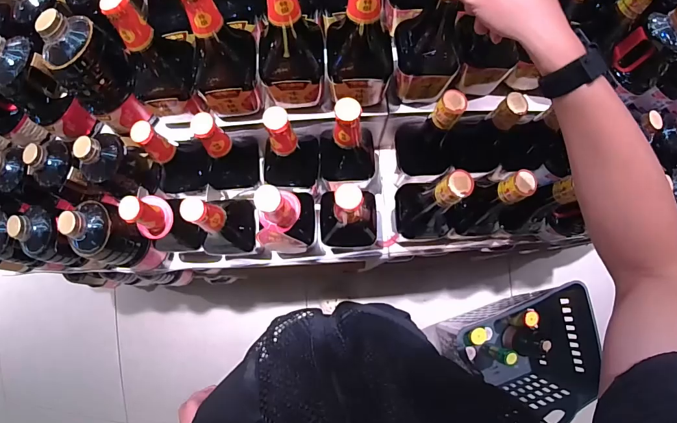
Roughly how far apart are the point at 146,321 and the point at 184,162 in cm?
115.2

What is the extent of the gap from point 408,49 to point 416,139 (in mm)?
135

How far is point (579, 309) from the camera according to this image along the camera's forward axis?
1069mm

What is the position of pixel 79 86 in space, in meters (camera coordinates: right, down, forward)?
(-0.340, -0.164, 0.432)

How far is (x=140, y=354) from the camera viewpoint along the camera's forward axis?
4.769ft

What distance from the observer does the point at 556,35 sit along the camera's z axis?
271 mm

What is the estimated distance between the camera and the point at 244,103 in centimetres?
53.4

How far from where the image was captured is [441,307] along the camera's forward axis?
143.9 cm

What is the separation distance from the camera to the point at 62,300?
1498 mm

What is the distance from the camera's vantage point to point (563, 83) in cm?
28.3

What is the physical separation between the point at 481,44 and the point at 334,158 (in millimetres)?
282

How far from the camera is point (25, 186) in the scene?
0.52 metres

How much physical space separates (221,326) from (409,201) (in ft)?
3.68

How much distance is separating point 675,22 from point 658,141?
0.854ft

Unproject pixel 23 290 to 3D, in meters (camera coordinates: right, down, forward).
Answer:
(-1.537, 0.406, 1.498)

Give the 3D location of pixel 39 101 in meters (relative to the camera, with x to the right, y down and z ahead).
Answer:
(-0.429, -0.155, 0.446)

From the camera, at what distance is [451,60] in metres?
0.48
